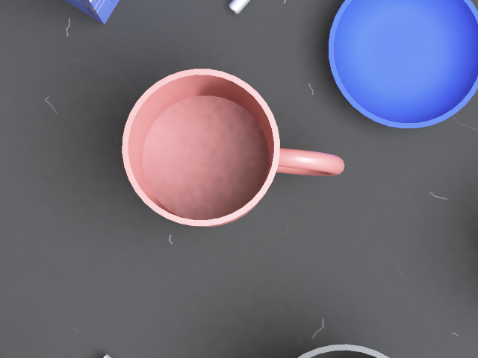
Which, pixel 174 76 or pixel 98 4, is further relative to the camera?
pixel 98 4

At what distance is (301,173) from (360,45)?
0.087 metres

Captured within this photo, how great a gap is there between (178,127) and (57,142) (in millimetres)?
72

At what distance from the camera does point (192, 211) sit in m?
0.714

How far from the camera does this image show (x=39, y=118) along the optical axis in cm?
72.1

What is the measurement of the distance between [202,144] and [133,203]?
5.3 cm

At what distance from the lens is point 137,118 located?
0.633m

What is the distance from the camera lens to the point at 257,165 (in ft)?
2.348

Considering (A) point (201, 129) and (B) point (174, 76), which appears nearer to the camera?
(B) point (174, 76)

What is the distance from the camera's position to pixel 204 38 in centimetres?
72.3

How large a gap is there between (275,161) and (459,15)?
0.165 m

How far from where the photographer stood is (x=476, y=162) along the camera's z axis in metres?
0.720

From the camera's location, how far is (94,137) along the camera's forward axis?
72.0cm

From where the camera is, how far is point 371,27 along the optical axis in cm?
71.9

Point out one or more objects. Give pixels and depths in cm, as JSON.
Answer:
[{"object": "mug", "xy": [208, 148], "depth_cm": 71.6}]

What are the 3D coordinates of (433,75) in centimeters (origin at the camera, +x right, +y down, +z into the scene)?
(11.4, -6.1, 71.8)

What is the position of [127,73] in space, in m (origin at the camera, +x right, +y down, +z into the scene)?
(-0.066, -0.062, 0.722)

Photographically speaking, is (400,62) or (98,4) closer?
(98,4)
